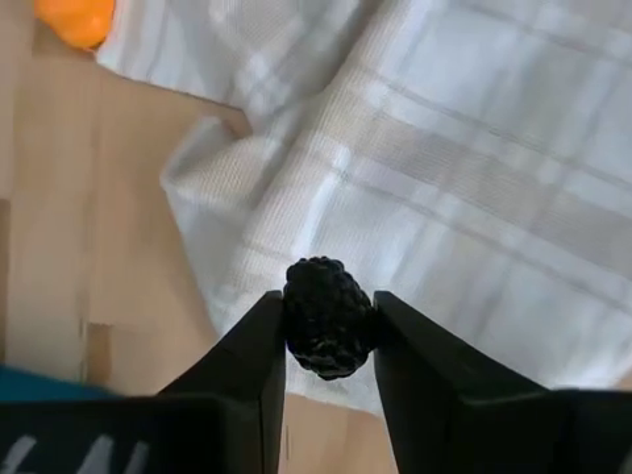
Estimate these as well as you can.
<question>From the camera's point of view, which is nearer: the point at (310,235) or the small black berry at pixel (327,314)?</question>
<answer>Going with the small black berry at pixel (327,314).</answer>
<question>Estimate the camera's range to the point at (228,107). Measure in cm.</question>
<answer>Roughly 19 centimetres from the viewpoint.</answer>
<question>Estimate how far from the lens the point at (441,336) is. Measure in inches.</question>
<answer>I'd say 3 inches.</answer>
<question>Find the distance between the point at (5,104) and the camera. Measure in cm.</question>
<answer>I'd say 20 centimetres.</answer>
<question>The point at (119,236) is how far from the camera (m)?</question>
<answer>Approximately 0.20 metres.</answer>
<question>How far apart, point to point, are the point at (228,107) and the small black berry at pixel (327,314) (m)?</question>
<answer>That's roughly 0.13 metres.</answer>
